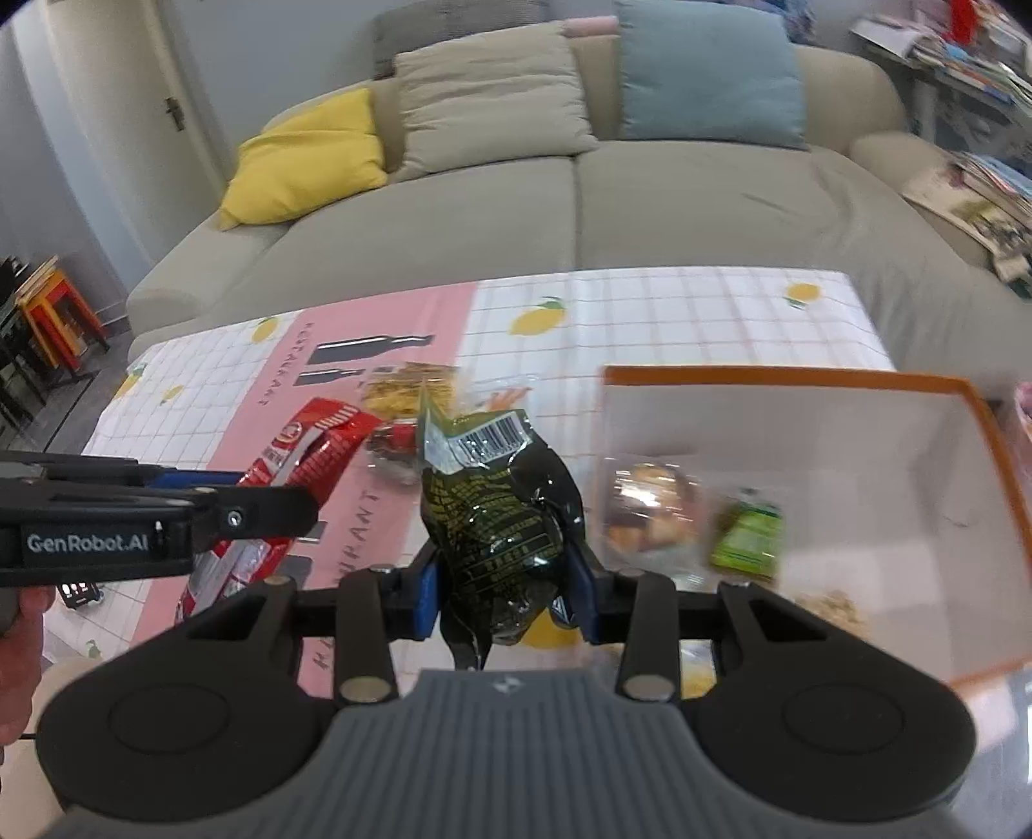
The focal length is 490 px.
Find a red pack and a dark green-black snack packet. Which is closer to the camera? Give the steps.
Red pack: at (313, 450), depth ≈ 15.9 cm
Dark green-black snack packet: at (503, 508), depth ≈ 12.4 cm
Compare the depths: 12.4 < 15.9
Answer: dark green-black snack packet
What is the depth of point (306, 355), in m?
0.599
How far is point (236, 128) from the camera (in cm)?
127.2
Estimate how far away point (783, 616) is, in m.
0.070
